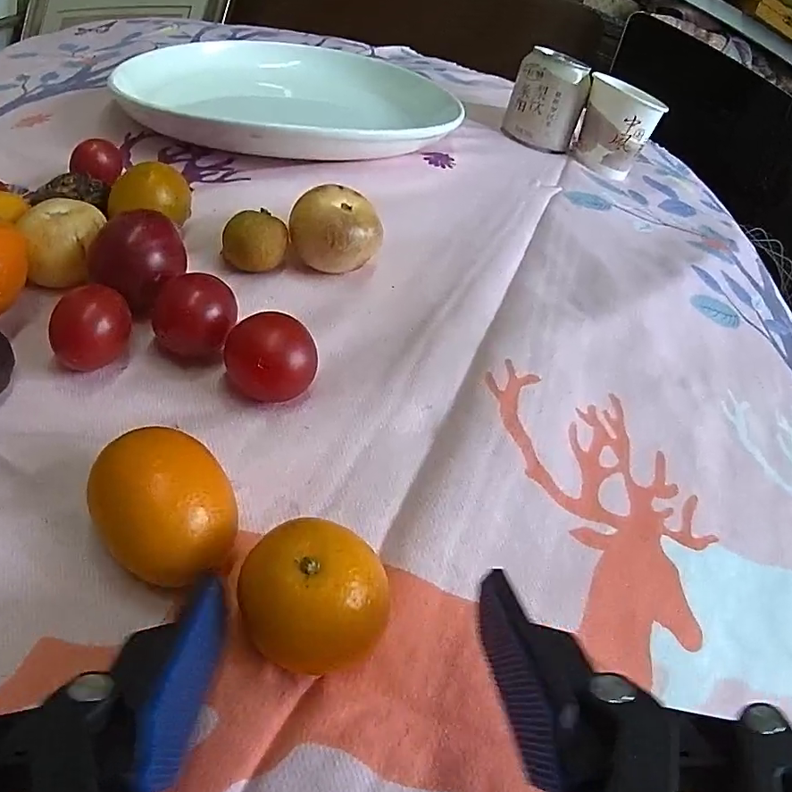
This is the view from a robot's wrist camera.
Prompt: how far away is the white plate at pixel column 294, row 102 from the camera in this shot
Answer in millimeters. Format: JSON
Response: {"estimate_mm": 365}

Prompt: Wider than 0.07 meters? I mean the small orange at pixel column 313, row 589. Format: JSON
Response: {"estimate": false}

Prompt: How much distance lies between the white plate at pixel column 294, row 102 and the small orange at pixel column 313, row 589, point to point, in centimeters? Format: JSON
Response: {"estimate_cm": 39.1}

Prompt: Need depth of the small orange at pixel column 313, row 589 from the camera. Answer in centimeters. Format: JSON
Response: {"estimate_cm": 10.8}

